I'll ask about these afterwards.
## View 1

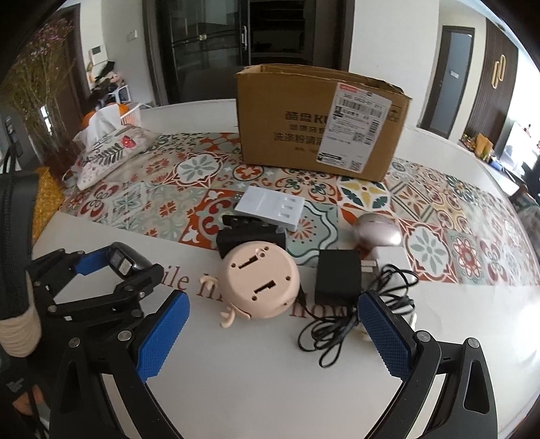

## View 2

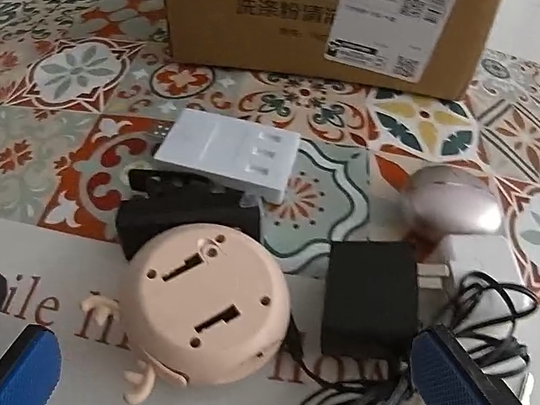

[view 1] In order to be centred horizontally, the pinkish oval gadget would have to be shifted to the left.
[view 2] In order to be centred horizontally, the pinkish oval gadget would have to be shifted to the left.
